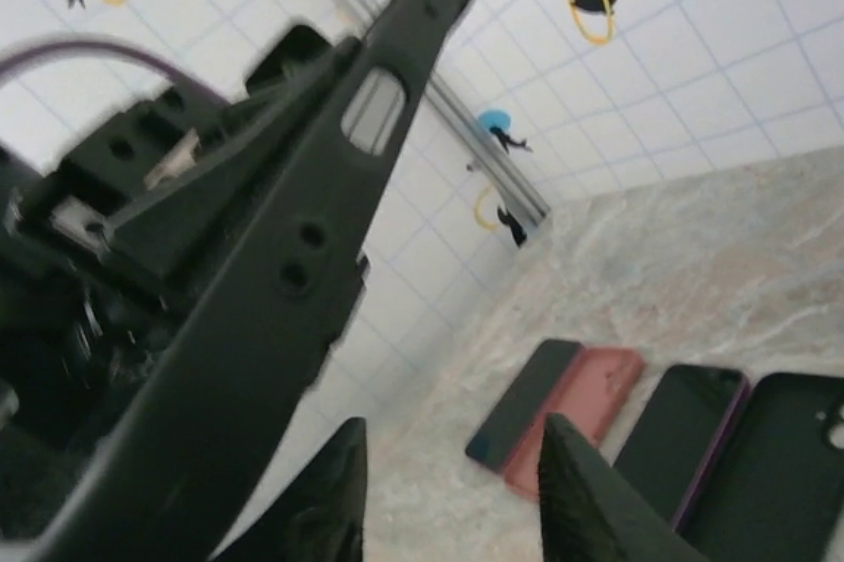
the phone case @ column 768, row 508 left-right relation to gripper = right
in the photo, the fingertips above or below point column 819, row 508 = above
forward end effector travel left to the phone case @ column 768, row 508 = 15 centimetres
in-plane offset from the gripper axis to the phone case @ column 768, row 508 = 18 centimetres right; 20 centimetres down
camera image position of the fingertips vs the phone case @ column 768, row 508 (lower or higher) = higher
